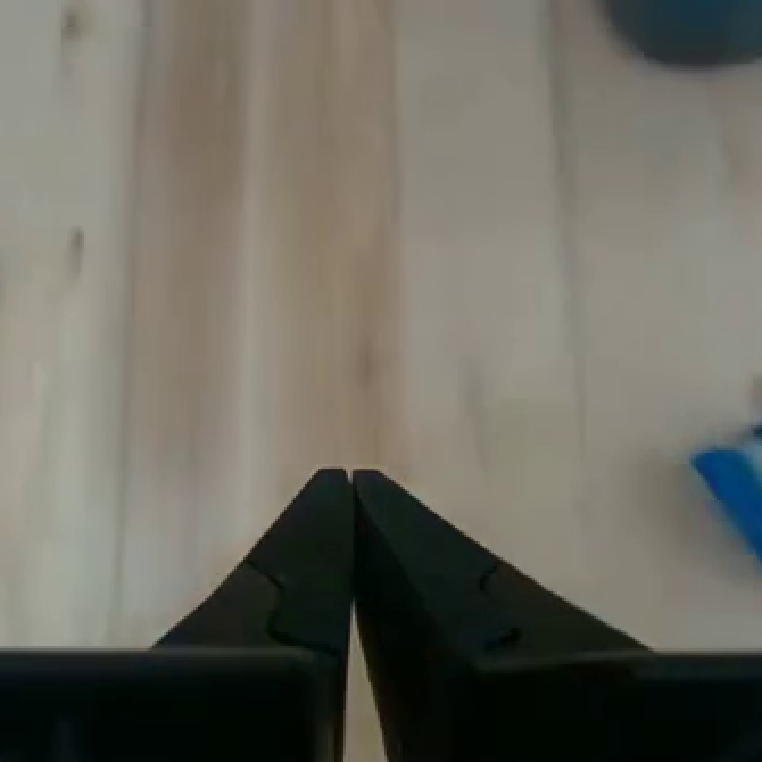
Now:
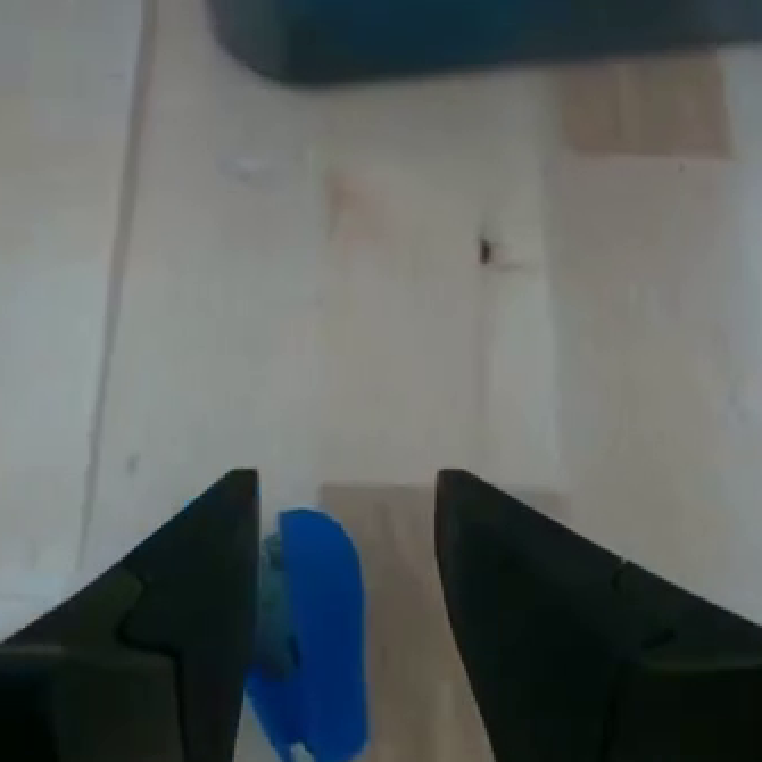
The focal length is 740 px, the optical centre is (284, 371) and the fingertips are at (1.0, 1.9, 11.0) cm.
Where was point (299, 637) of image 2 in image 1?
out of view
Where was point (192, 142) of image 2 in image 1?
[604, 118]
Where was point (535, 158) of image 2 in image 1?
out of view
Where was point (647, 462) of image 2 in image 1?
out of view
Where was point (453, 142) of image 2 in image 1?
out of view
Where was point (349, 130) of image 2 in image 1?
[733, 100]
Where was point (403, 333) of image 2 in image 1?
out of view
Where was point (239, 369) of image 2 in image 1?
[677, 294]
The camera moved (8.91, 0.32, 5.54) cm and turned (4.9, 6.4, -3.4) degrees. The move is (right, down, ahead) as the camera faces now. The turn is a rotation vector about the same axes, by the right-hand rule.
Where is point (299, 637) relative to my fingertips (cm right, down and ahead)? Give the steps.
In image 1: out of view, so can't triangulate
Depth ≈ 11.7 cm
Right of the camera = (x - centre x) * depth / focal length = (299 - 284) * 11.7 / 740 = 0.2 cm
Down from the camera = (y - centre y) * depth / focal length = (637 - 371) * 11.7 / 740 = 4.2 cm
From the fingertips = (right, down, depth) - fingertips = (0.2, 4.2, 11.7) - (1.0, 1.9, 11.0) = (-0.8, 2.3, 0.7) cm
Between the fingers? no
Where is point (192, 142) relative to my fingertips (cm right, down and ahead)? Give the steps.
In image 1: (604, 118)
Lens distortion: small
With the camera's turn undone = (604, 118) rotated by (-4.9, -6.4, 3.4) degrees = (515, 211)
Shift in x = 515 - 192 = 323 px
Pixels from centre = 515 - 284 = 231 px
Depth = (focal length * move right - pixels from centre * move ahead) / shift = (740 * 8.91 - 231 * 5.54) / 323 = (6593.4 - 1279.74) / 323 = 5313.66 / 323 = 16.5 cm
Right of the camera = (x - centre x) * depth / focal length = (192 - 284) * 16.5 / 740 = -2.1 cm
Down from the camera = (y - centre y) * depth / focal length = (142 - 371) * 16.5 / 740 = -5.1 cm
From the fingertips = (right, down, depth) - fingertips = (-2.1, -5.1, 16.5) - (1.0, 1.9, 11.0) = (-3.1, -7.0, 5.5) cm
Between the fingers? no
